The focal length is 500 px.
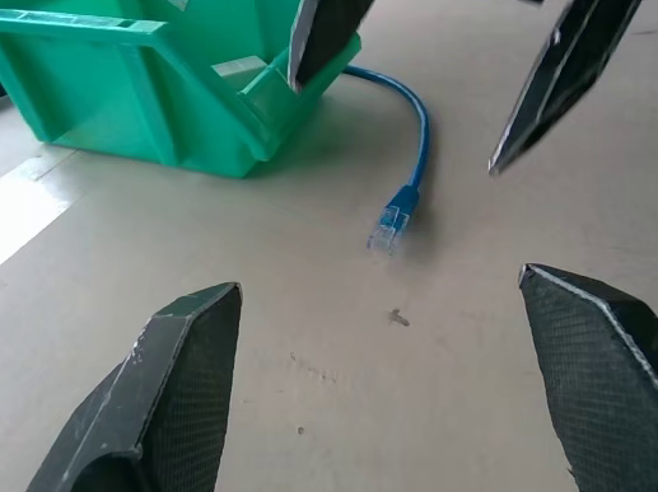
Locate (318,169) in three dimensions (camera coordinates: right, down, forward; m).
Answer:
(-0.005, -0.038, 0.255)

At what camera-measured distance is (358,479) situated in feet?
0.457

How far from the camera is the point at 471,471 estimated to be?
136mm

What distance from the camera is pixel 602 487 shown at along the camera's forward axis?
0.232 feet

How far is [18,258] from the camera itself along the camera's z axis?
9.42 inches

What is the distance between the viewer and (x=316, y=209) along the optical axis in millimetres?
233

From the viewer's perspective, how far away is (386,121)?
0.283 metres

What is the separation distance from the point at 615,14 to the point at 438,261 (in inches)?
4.00

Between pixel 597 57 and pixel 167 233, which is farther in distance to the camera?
pixel 167 233

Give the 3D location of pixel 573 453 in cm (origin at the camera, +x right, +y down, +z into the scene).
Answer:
(4.0, 3.4, 8.0)

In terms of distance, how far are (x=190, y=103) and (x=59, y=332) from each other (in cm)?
12.2

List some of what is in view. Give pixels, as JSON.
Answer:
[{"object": "blue cable", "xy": [424, 131]}]

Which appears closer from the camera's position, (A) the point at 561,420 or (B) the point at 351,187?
(A) the point at 561,420

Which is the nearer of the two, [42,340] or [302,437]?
[302,437]

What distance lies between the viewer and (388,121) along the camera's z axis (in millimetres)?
282

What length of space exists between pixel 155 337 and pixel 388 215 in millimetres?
153

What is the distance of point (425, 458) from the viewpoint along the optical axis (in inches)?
5.56

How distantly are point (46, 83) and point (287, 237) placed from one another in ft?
0.599
